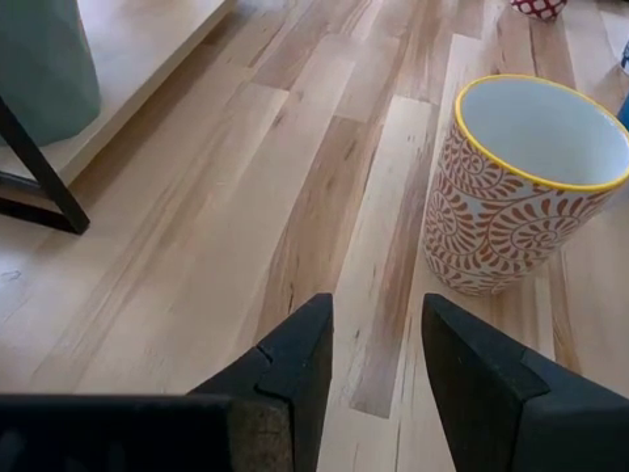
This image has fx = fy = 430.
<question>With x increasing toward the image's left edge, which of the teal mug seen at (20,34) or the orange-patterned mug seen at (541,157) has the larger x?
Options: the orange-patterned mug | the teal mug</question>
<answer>the teal mug</answer>
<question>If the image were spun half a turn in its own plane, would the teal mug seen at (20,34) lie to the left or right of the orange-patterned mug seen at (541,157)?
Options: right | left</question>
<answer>right</answer>
